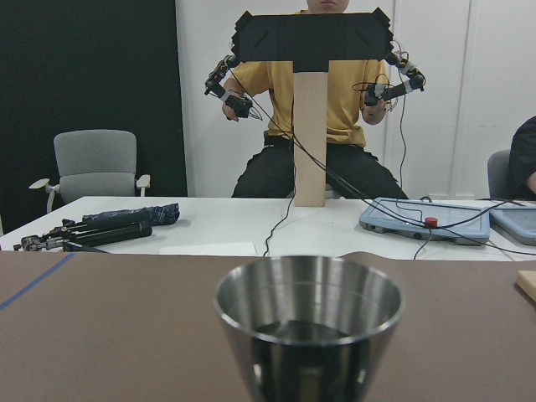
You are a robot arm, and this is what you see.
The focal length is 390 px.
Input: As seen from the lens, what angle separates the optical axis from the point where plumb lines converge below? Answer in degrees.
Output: 73°
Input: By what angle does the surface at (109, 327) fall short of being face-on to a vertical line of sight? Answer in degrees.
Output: 0°
